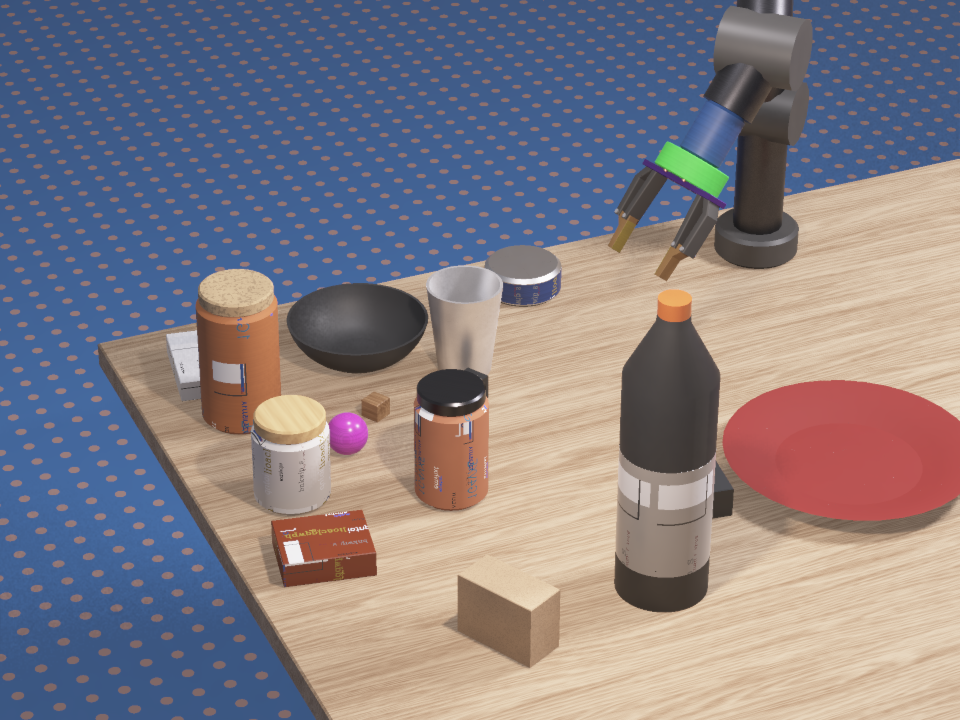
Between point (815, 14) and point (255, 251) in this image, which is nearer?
point (255, 251)

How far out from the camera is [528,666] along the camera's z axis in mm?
2401

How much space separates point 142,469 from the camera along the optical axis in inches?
153.53

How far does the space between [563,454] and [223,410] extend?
1.137ft

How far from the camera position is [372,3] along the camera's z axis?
5315mm

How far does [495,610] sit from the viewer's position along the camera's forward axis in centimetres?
239.9

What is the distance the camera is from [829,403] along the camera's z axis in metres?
2.758

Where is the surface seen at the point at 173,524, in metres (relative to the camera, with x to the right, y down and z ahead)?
(-0.433, 0.233, 3.781)

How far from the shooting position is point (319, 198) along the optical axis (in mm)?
4615

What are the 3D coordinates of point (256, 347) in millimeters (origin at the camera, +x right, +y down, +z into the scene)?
(-223, -12, 2672)

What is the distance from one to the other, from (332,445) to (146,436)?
0.213 m

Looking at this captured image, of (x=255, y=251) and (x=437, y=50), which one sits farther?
(x=437, y=50)

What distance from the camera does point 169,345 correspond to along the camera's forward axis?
2.830 meters

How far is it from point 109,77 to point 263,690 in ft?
6.152

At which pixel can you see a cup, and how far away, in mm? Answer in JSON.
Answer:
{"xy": [464, 316], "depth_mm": 2761}

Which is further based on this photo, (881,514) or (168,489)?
(168,489)

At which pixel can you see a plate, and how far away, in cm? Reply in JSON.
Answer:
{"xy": [846, 450], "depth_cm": 269.8}

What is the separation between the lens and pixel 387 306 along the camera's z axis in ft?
9.488

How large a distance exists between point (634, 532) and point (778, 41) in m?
0.514
